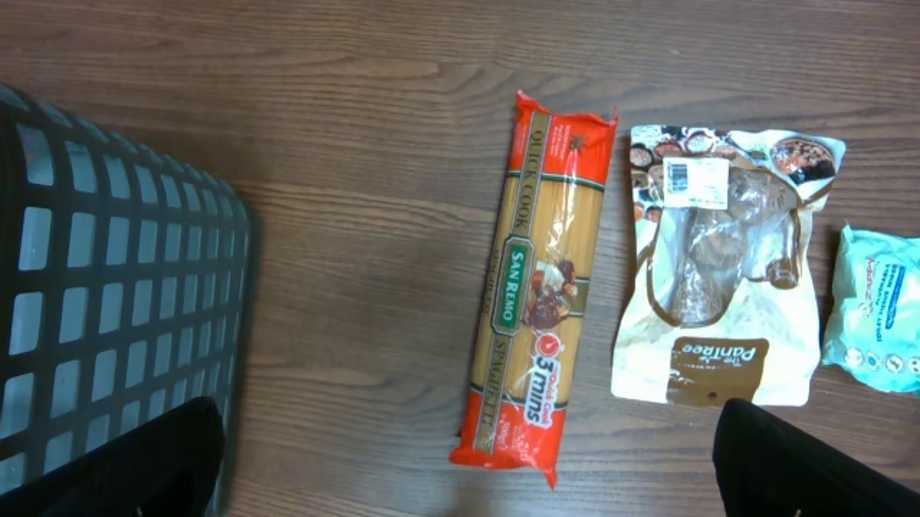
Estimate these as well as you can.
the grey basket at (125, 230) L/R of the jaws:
left
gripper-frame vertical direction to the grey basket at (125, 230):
down
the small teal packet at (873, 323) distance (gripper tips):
41.0 cm
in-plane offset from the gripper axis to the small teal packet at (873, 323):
right by 31.6 cm, down by 12.8 cm
